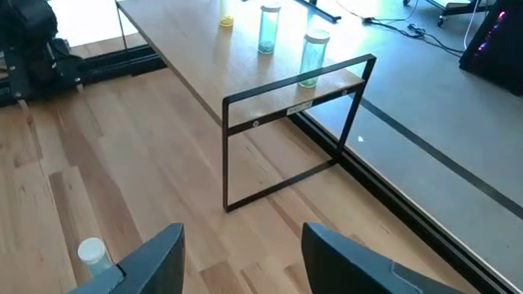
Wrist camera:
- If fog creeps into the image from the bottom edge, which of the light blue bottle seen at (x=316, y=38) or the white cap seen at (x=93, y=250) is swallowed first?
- The white cap
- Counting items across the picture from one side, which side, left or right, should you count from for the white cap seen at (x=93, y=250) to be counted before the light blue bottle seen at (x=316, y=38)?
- Left
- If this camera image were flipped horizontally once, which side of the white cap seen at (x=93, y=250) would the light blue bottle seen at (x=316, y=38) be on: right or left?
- Left
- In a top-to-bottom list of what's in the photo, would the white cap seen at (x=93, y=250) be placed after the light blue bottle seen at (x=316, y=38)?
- Yes
